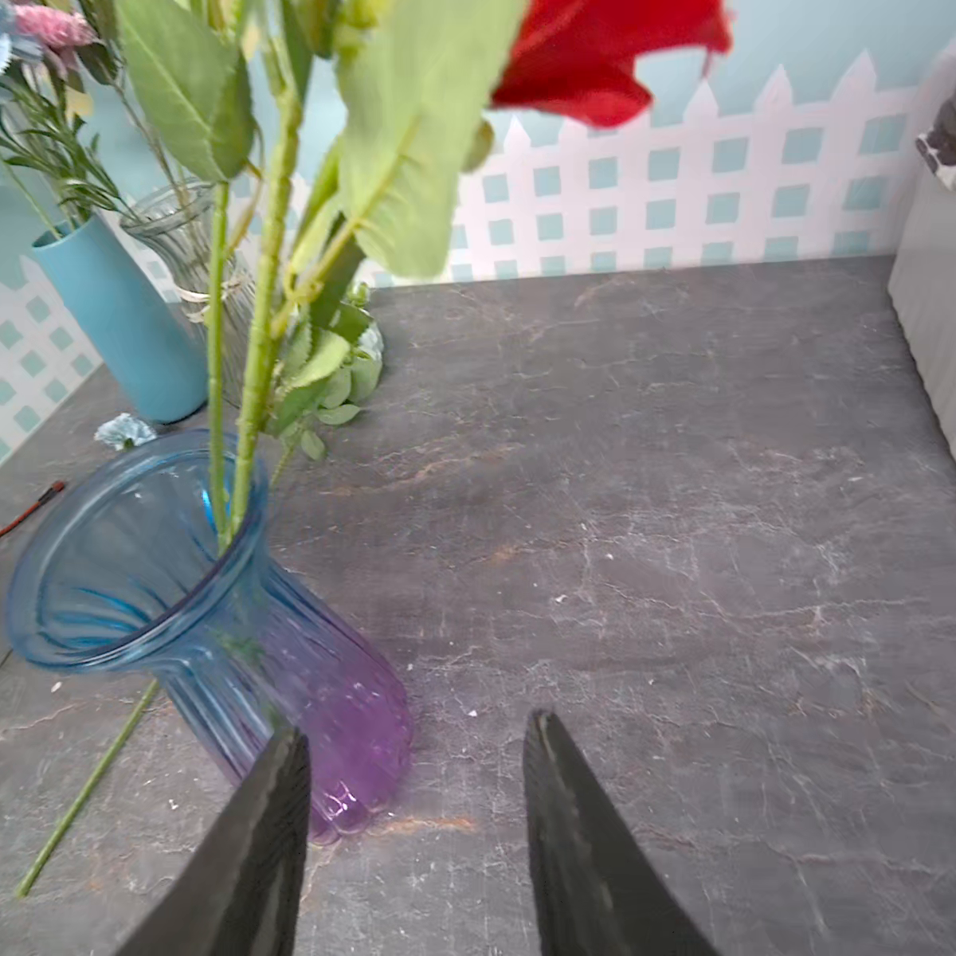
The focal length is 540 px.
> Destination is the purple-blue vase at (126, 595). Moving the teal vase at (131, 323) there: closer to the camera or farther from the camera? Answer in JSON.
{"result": "closer"}
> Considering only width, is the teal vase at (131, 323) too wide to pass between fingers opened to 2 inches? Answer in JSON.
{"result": true}
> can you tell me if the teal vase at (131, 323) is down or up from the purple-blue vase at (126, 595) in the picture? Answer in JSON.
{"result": "up"}
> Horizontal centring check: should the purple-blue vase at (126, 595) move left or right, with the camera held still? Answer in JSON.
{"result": "right"}
